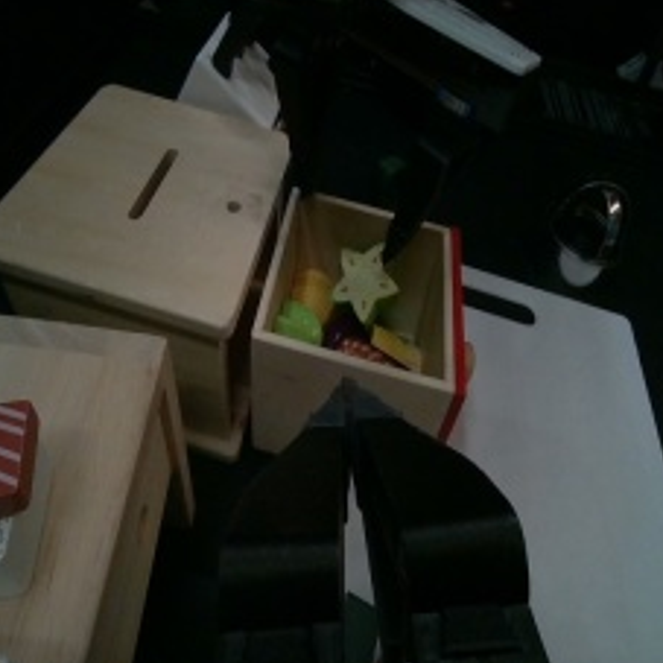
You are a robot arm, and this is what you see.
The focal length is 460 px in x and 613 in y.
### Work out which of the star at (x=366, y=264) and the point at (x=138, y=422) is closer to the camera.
The point at (x=138, y=422) is nearer the lens.

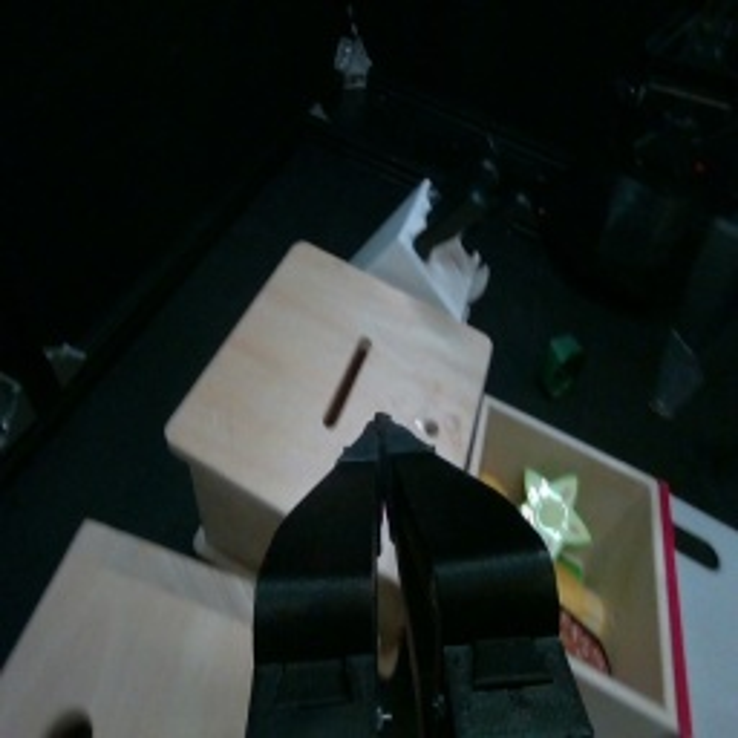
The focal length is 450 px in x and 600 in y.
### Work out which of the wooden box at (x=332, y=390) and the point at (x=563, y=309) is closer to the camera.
The wooden box at (x=332, y=390) is nearer the lens.

